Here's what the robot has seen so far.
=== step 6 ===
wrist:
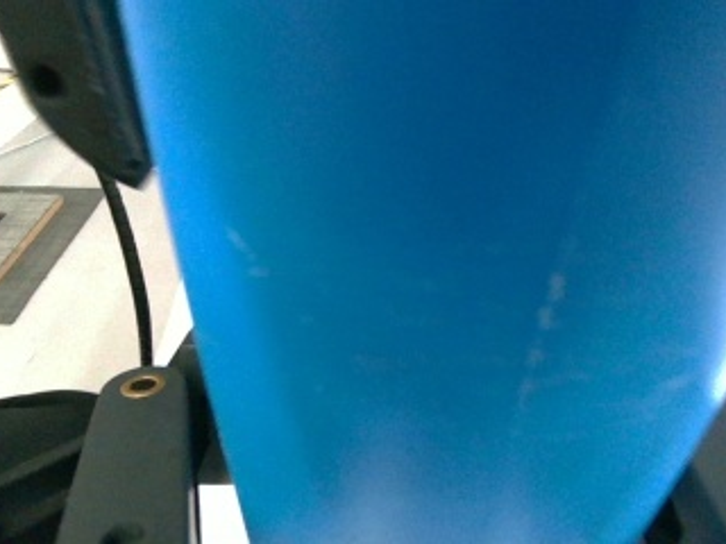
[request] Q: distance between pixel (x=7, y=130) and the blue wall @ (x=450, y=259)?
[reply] Roughly 224.1 cm.
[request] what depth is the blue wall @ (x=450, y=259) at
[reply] Estimated at 4.3 cm.
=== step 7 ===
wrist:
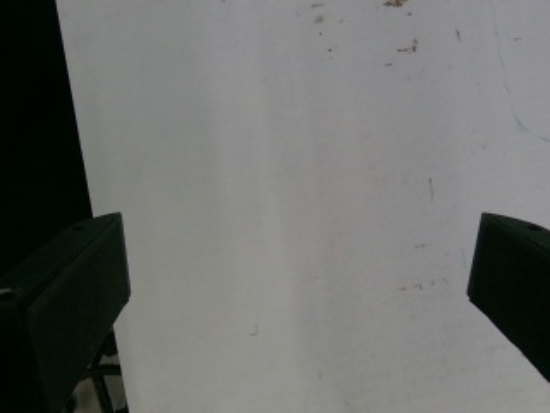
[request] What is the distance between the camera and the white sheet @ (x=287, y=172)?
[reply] Roughly 25.8 cm from the viewpoint.
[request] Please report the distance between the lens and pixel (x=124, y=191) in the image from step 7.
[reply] 26.0 cm or so.
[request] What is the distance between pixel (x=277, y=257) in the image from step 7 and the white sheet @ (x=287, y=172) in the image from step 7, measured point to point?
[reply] Somewhere around 5.9 cm.
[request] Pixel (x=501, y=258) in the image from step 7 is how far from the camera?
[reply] Pixel (x=501, y=258) in the image from step 7 sits about 8.9 cm away.
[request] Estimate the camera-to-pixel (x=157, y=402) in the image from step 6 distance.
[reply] Roughly 7.3 cm.
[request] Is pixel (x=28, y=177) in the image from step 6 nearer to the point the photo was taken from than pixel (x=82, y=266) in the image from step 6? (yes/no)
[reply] No.
